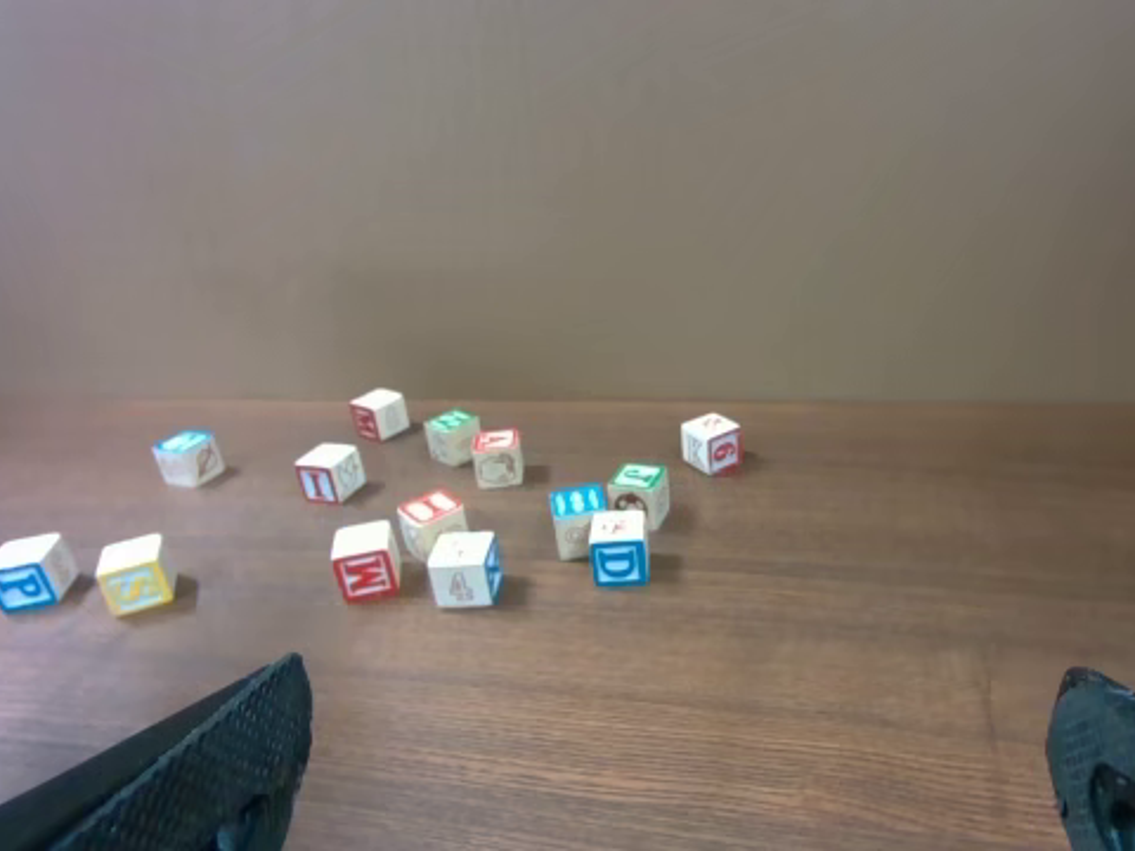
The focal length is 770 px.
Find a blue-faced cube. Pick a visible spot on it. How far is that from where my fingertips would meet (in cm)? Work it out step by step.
Where the fingertips would meet: pixel (679, 704), depth ≈ 9.5 cm
Blue-faced cube: pixel (29, 570), depth ≈ 42.5 cm
Forward = object depth - fingertip depth = 42.5 - 9.5 = 33.0 cm
Right of the fingertips ≈ -36.5 cm
Down from the fingertips ≈ 4.8 cm
Total distance = √(forward² + right² + down²) = √(33.0² + (-36.5)² + 4.8²) = 49.4 cm
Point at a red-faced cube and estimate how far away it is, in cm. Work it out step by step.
Location: (365, 556)
Edges: (358, 526), (372, 598)
Span in the image = √((372 - 358)² + (598 - 526)²) = 73 px
Actual span ≈ 4.0 cm
Depth = focal length · actual span / span in the image = 770 · 4.0 / 73 = 42.2 cm
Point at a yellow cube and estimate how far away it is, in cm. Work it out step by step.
Location: (133, 577)
Edges: (124, 542), (147, 609)
Span in the image = √((147 - 124)² + (609 - 542)²) = 71 px
Actual span ≈ 4.0 cm
Depth = focal length · actual span / span in the image = 770 · 4.0 / 71 = 43.4 cm
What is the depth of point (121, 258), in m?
0.671
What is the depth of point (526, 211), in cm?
59.9
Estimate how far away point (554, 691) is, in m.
0.348
